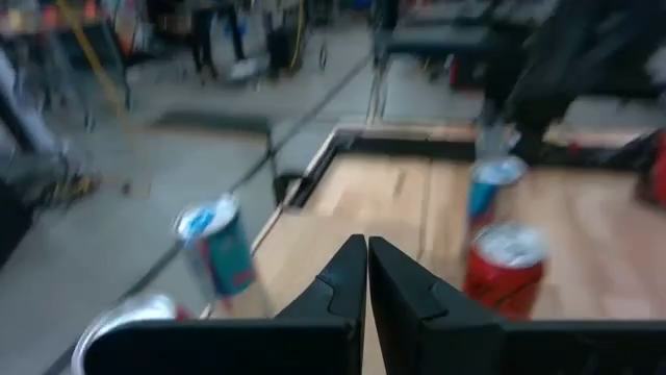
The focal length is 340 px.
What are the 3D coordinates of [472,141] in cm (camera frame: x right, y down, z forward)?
(27.8, -10.0, 68.1)

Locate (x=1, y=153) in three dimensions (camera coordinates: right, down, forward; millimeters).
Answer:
(-2554, -281, 2551)

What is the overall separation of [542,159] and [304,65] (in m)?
4.377

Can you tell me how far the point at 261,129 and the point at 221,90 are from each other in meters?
1.449

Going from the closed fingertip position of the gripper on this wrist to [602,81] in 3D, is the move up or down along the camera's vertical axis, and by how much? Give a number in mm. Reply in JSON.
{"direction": "up", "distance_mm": 98}

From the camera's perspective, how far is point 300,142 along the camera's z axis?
8.846ft

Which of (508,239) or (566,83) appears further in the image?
(508,239)

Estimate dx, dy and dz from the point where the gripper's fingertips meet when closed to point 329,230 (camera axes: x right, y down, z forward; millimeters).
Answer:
(-19, 34, 335)

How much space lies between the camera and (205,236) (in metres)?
0.250

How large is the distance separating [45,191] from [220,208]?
113.35 inches

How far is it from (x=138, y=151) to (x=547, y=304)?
10.377ft

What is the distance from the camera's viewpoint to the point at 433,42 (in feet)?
3.020

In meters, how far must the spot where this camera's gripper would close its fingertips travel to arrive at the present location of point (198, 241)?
0.182

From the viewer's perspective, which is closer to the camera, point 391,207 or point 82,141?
point 391,207

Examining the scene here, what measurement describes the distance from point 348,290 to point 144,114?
4168 mm

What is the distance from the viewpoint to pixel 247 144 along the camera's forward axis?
2767 mm

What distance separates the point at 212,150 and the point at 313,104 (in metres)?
1.129

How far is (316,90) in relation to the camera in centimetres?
370.9

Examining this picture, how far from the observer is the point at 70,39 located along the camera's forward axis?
3491mm

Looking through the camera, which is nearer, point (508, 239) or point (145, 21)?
point (508, 239)

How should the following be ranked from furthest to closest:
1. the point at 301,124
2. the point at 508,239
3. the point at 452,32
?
the point at 301,124
the point at 452,32
the point at 508,239

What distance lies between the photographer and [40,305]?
155.7 centimetres

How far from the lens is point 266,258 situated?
41.1 cm

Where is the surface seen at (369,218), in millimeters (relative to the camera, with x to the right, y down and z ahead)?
(53, 43, 531)

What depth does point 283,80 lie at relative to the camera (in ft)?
13.512

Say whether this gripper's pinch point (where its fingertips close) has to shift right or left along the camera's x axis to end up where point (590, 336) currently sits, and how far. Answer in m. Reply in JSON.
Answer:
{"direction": "right", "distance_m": 0.016}

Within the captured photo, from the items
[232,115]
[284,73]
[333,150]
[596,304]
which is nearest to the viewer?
[596,304]
